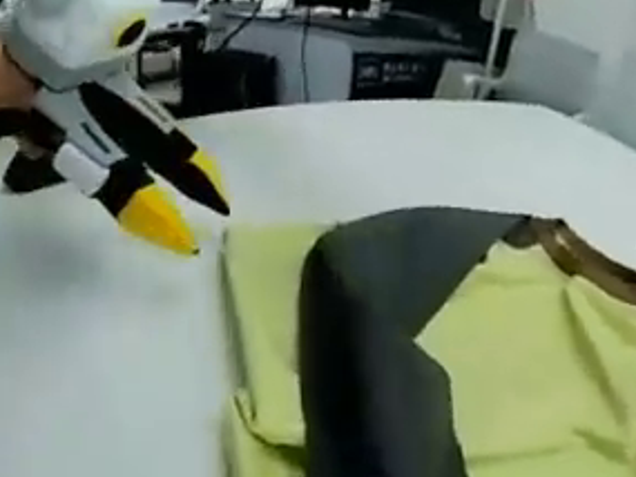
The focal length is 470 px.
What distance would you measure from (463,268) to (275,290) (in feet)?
0.400

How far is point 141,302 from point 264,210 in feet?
0.465

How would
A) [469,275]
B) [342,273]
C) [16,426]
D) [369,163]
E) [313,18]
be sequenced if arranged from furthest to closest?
[313,18] > [369,163] > [469,275] > [342,273] > [16,426]

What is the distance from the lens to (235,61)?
8.306 feet

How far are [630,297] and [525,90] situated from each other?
7.770 feet

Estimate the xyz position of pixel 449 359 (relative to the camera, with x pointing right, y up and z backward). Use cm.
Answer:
(7.1, -6.3, -24.0)

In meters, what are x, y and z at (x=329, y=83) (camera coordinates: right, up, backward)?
(0.062, 0.781, -2.280)

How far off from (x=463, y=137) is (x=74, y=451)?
2.033 ft

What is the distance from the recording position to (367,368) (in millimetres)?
183

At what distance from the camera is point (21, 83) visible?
231 millimetres

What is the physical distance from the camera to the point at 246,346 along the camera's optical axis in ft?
0.754

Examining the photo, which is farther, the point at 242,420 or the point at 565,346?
the point at 565,346

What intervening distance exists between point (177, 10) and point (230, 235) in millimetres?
473

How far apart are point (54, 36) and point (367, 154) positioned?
358mm

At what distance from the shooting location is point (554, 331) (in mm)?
274

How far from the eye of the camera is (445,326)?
265 mm

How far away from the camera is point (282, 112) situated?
64.3 cm

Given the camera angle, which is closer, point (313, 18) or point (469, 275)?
point (469, 275)

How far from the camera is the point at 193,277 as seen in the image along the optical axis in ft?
0.936

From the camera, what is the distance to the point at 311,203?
39.1 cm

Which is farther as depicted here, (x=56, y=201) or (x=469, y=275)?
(x=56, y=201)

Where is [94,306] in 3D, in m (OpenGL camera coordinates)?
(-0.131, -0.036, -0.254)

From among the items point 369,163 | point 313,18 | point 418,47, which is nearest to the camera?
point 369,163
